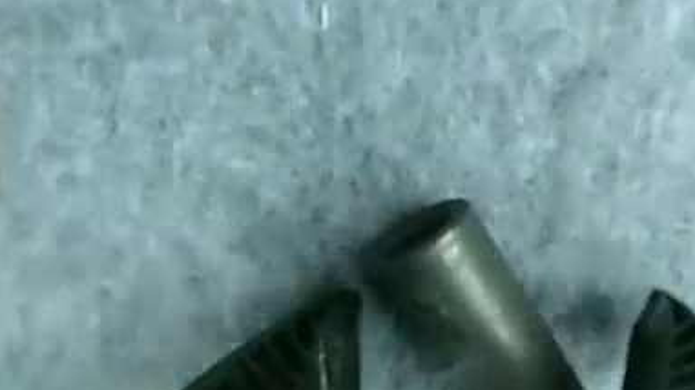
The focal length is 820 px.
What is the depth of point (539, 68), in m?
0.12
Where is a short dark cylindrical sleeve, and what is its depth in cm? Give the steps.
Pixel: (466, 319)
Edges: (430, 366), (527, 298)
Span in pixels = √((527 − 430)² + (366 − 298)²) = 118 px
Actual span ≈ 1.7 cm
Distance from the camera = focal length × actual span ÷ span in pixels = 820 × 1.7 ÷ 118 = 11.8 cm
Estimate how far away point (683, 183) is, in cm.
12.6
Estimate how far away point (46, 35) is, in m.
0.11
